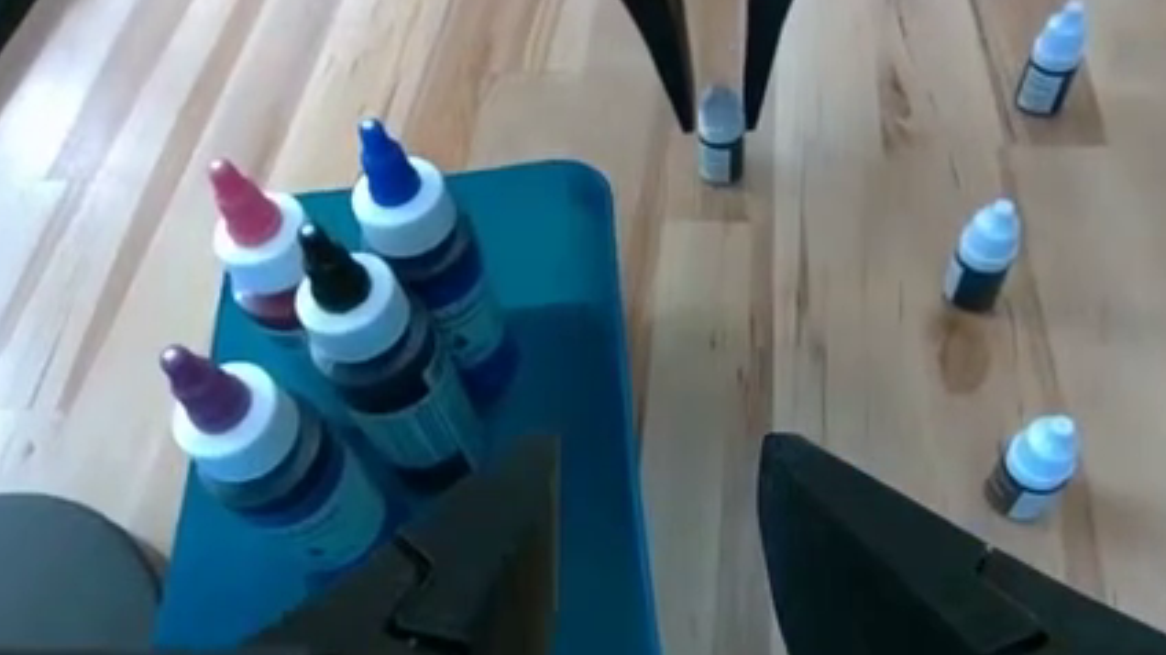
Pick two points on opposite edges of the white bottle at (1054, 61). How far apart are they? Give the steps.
Actual size ≈ 4.6 cm
Opposite edges: (1031, 114), (1080, 4)
Apparent size = √((1080 - 1031)² + (114 - 4)²) = 120 px
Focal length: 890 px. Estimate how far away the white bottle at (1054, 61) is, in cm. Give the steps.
Distance = focal length × actual size / apparent size = 890 × 4.6 / 120 = 34.1 cm
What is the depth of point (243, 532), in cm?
28.5
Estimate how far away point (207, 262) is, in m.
0.38
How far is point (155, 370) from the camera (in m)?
0.35
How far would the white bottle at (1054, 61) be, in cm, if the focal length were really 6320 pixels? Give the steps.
Distance = focal length × actual size / apparent size = 6320 × 4.6 / 120 = 242.3 cm
